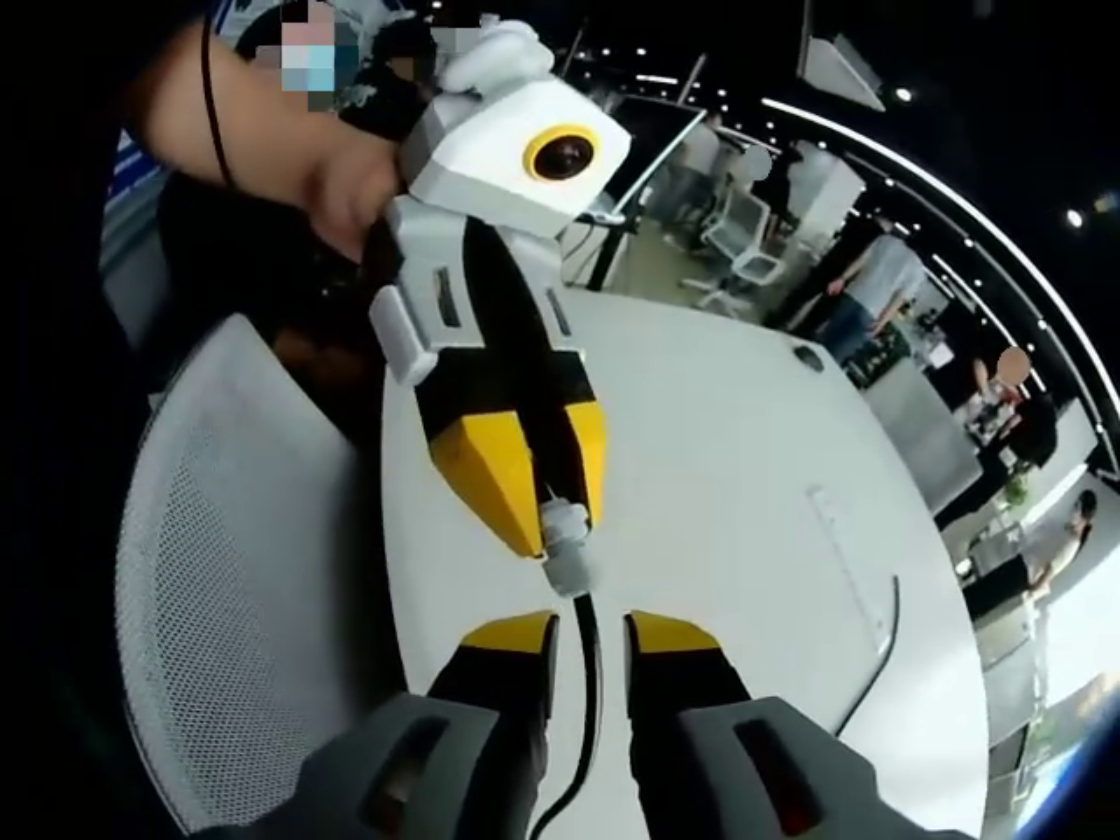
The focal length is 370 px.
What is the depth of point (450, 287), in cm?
11.1
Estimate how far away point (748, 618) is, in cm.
33.3
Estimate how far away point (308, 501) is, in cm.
26.0
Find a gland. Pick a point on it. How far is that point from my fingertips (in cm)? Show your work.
Where the fingertips would meet: at (587, 603), depth ≈ 12.5 cm
Gland: at (564, 545), depth ≈ 11.3 cm
Forward = object depth - fingertip depth = 11.3 - 12.5 = -1.2 cm
Right of the fingertips ≈ -0.8 cm
Down from the fingertips ≈ -2.7 cm
Straight-line distance = sqrt(forward^2 + right^2 + down^2) = sqrt((-1.2)^2 + (-0.8)^2 + (-2.7)^2) = 3.1 cm
